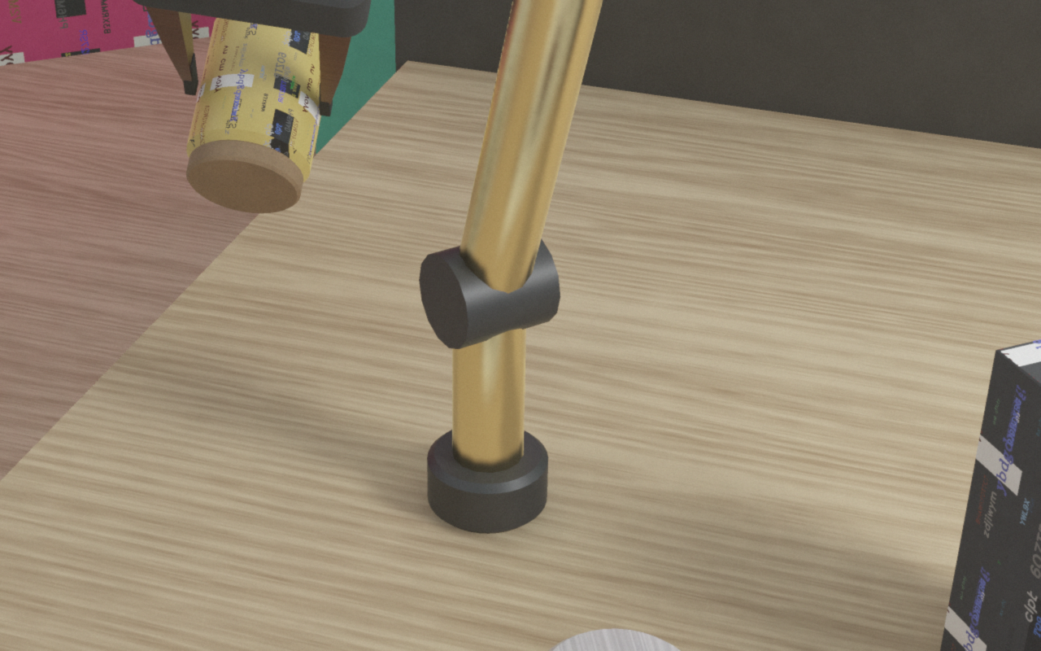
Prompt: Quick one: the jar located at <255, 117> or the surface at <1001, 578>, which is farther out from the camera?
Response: The jar located at <255, 117>.

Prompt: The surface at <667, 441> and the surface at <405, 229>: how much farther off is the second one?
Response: 0.233 meters.

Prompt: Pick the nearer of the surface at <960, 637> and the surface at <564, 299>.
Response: The surface at <960, 637>.

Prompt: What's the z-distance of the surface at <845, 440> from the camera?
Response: 1.084 meters.

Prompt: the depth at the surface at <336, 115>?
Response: 2.954 meters.

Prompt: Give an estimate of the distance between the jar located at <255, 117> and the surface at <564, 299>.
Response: 0.253 meters.

